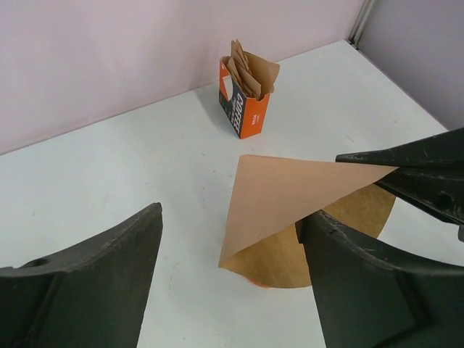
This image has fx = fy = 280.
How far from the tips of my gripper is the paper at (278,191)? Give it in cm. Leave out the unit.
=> 3.3
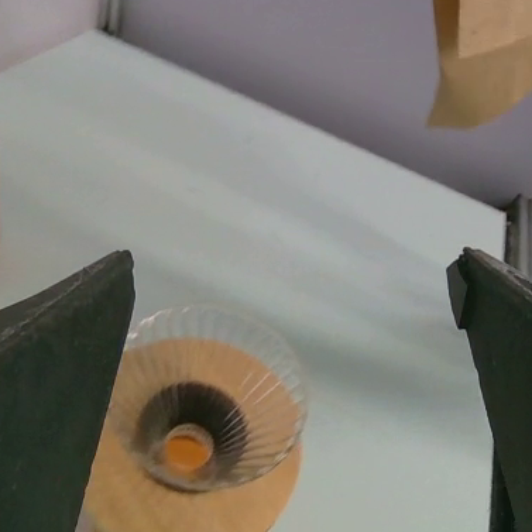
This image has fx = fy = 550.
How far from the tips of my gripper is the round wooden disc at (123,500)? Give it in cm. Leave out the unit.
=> 18.5
